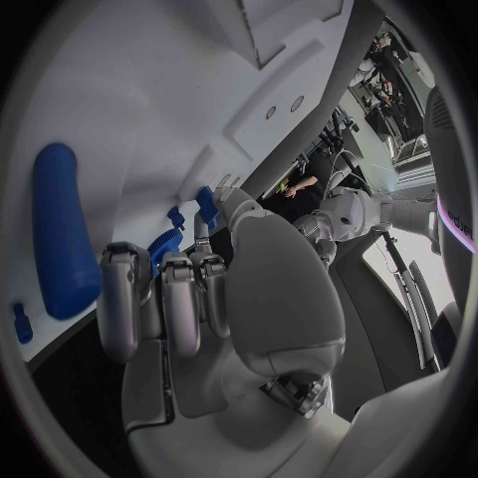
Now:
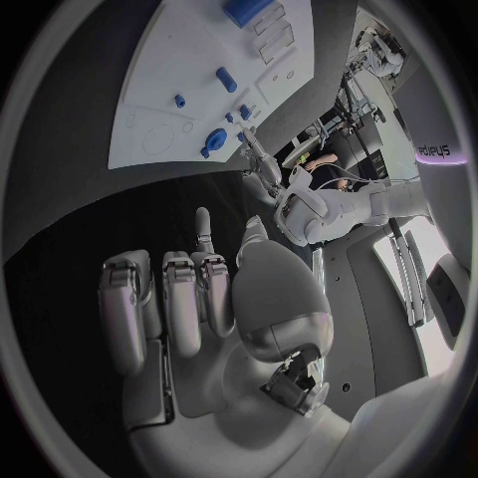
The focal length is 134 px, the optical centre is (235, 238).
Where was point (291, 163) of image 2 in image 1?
[271, 193]
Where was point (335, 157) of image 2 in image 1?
[314, 179]
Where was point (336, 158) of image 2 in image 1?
[316, 180]
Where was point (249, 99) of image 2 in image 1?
[214, 170]
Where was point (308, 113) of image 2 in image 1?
[298, 147]
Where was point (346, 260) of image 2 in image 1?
[336, 277]
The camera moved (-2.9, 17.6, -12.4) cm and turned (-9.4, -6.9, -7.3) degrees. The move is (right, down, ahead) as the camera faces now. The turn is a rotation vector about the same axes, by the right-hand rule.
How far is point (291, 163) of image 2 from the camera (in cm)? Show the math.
Same point in image 1: (271, 193)
Lens distortion: too large to triangulate
Depth by eye ≈ 173.1 cm
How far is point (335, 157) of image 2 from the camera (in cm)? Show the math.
Same point in image 1: (314, 179)
Lens distortion: too large to triangulate
Depth by eye ≈ 141.2 cm
